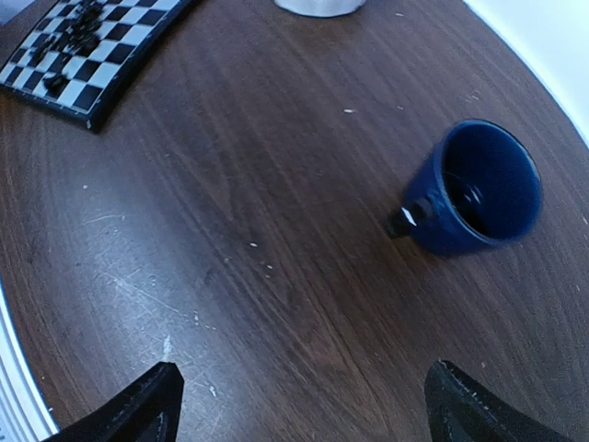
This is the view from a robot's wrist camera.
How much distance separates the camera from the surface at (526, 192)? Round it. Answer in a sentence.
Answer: The distance between the lens and the surface at (526, 192) is 19 cm.
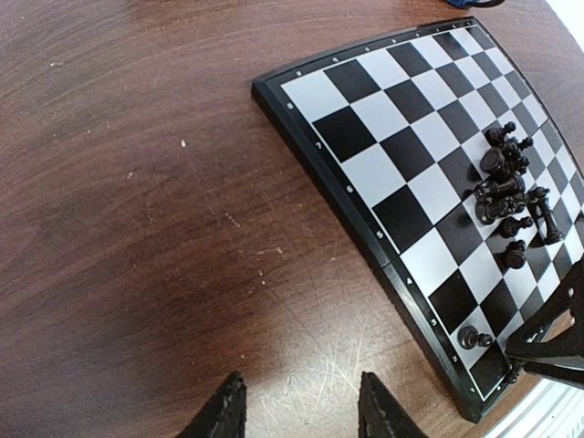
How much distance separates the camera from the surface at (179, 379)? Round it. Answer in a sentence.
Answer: The distance between the lens and the surface at (179, 379) is 15 cm.
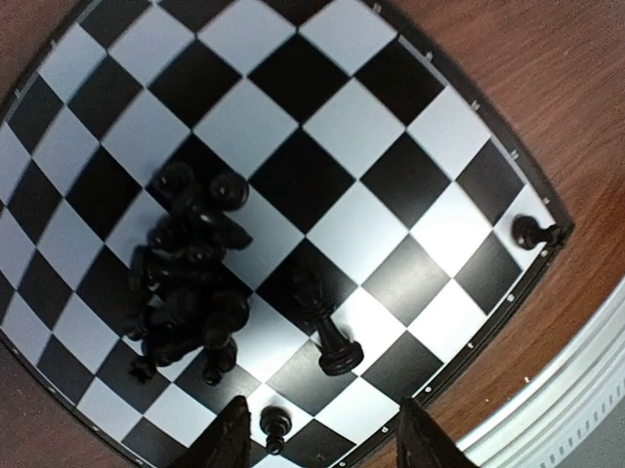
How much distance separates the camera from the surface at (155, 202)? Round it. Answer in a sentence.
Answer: The distance between the lens and the surface at (155, 202) is 13 cm.
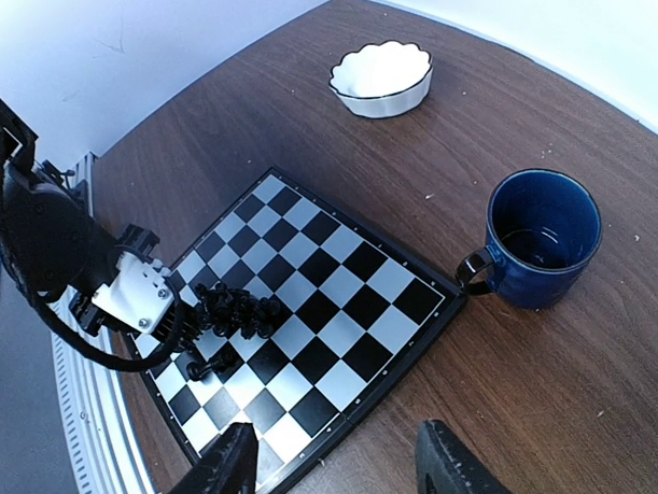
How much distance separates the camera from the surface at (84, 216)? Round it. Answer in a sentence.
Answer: The distance between the lens and the surface at (84, 216) is 18 cm.
